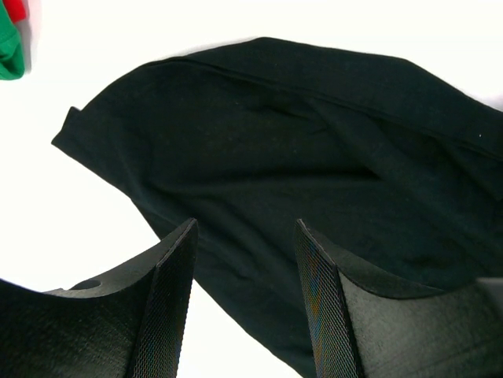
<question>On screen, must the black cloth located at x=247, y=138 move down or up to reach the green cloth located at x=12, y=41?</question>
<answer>up</answer>
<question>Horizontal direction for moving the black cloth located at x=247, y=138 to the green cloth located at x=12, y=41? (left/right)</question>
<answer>left</answer>
